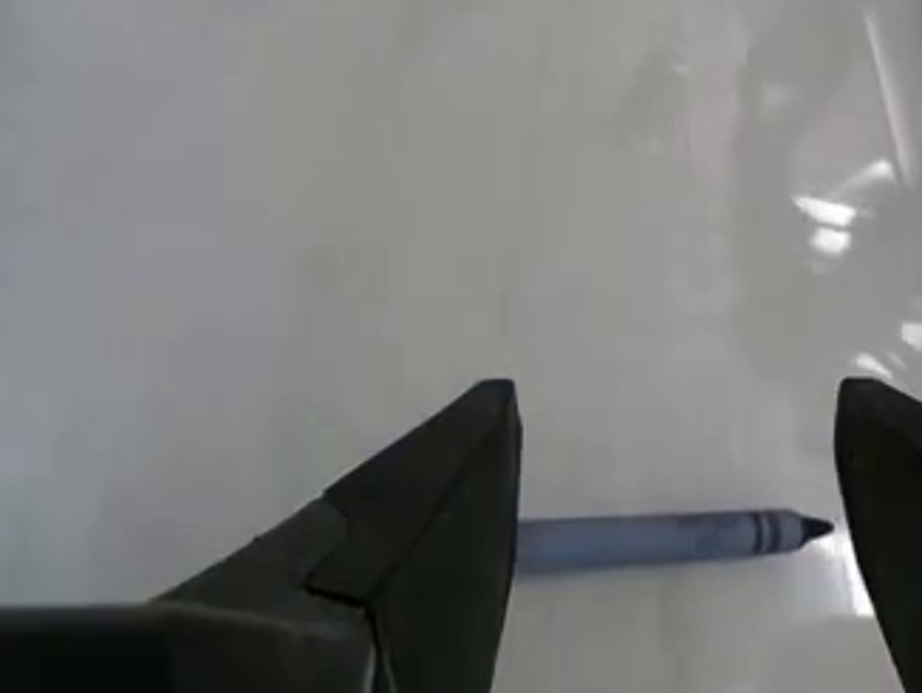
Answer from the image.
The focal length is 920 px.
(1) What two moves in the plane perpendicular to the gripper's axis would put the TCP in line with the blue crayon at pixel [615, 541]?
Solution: left 0.2 inches; down 2.1 inches
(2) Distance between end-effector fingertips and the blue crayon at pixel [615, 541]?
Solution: 2.8 inches
